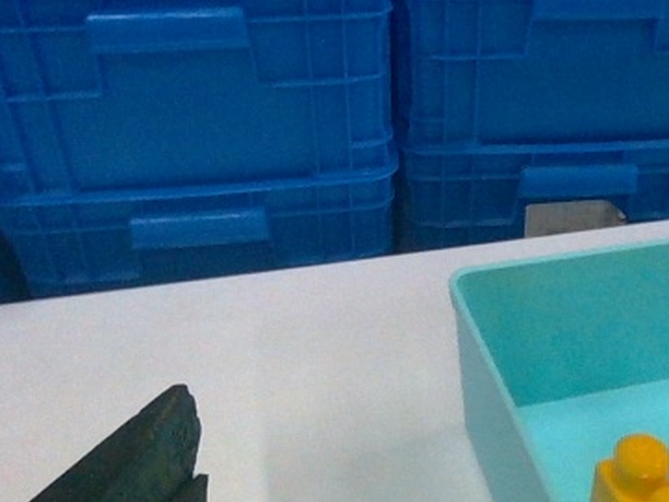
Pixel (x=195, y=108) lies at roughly 22 in from the camera.
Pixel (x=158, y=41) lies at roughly 20 in from the camera.
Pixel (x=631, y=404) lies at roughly 17 in from the camera.
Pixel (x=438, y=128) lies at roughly 25 in from the camera.
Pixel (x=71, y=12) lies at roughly 21 in from the camera.
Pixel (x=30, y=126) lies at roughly 22 in from the camera.
